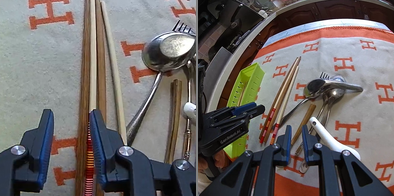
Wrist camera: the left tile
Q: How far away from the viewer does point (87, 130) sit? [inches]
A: 6.1 inches.
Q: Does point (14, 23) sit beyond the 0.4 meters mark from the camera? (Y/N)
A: N.
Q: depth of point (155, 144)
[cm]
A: 16.6 centimeters.
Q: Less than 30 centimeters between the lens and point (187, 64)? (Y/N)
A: Y.
